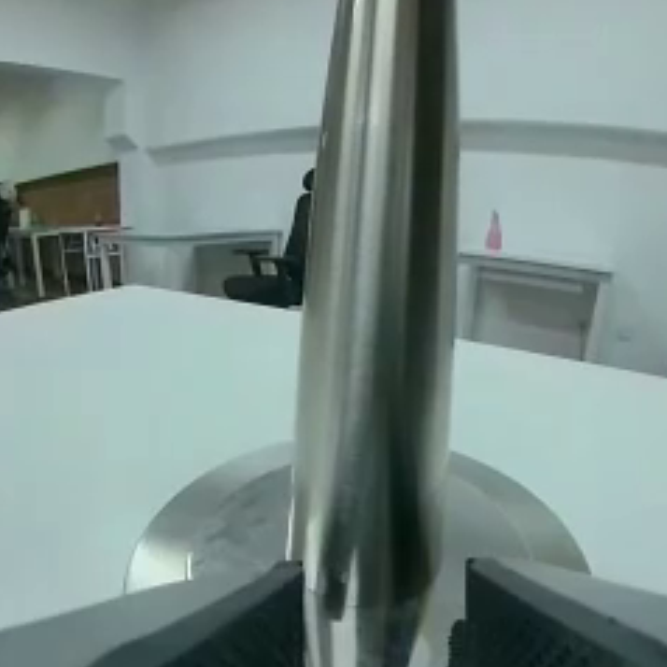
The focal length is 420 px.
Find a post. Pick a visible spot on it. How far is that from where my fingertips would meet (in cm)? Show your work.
Where the fingertips would meet: at (408, 549), depth ≈ 11.0 cm
Post: at (376, 348), depth ≈ 8.2 cm
Ahead = object depth − fingertip depth = 8.2 − 11.0 = -2.8 cm
Right of the fingertips ≈ -0.9 cm
Down from the fingertips ≈ -5.5 cm
Distance = √(ahead² + right² + down²) = √((-2.8)² + (-0.9)² + (-5.5)²) = 6.2 cm
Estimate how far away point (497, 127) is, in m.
2.179
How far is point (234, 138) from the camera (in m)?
2.944
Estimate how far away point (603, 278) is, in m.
1.714
